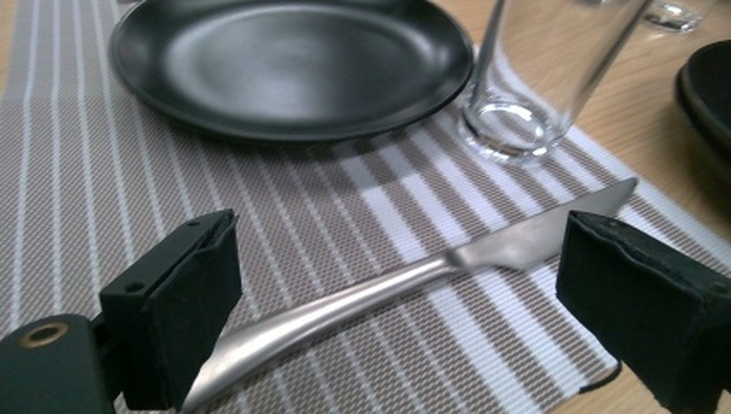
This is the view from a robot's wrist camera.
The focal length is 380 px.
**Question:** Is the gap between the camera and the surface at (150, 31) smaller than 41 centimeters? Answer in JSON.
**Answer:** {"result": true}

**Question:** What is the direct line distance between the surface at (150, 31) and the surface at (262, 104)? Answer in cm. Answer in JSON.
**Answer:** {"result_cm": 8.5}

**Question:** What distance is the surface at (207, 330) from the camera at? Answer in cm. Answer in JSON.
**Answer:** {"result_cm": 7.6}

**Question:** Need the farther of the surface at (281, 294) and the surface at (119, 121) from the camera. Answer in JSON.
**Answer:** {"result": "surface at (119, 121)"}

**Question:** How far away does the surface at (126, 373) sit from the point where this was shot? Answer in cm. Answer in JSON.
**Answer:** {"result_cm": 6.3}

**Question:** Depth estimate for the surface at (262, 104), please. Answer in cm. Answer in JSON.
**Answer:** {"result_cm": 21.6}

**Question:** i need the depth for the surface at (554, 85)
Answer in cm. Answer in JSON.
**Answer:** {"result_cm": 16.8}

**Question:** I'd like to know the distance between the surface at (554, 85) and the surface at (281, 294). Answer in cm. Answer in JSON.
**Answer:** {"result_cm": 15.0}

